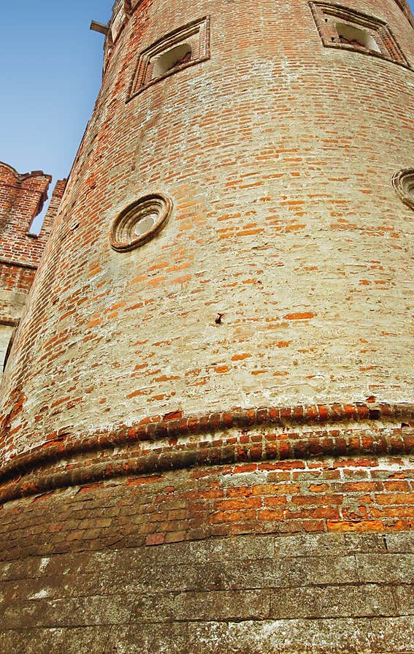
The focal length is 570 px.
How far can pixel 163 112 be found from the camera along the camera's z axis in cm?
625

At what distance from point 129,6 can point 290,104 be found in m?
6.30

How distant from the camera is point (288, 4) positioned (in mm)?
6929

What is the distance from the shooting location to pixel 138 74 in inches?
299

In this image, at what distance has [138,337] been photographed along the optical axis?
427 centimetres

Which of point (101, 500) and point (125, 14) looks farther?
point (125, 14)

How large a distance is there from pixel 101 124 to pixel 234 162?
3.19 meters

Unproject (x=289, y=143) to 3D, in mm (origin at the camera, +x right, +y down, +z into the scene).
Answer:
(727, -1614, 5018)

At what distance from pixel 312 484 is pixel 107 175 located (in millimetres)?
4306

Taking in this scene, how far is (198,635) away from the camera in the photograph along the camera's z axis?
2621 mm

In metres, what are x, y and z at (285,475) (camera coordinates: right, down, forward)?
(0.44, 0.83, 3.21)

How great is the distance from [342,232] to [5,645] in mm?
3423

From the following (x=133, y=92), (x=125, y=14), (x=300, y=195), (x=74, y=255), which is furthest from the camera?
(x=125, y=14)

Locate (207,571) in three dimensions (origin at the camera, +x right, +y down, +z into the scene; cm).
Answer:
(0, 122, 287)

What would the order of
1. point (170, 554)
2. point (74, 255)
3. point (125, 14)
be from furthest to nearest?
point (125, 14) → point (74, 255) → point (170, 554)

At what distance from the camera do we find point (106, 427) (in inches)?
153

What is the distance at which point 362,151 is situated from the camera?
5.02 m

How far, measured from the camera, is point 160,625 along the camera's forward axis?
8.90 ft

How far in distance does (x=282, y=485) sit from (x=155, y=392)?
1.13 m

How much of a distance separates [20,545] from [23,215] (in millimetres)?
8295

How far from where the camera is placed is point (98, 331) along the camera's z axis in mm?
4579

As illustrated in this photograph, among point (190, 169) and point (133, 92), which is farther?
point (133, 92)

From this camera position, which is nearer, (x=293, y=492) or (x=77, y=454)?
(x=293, y=492)
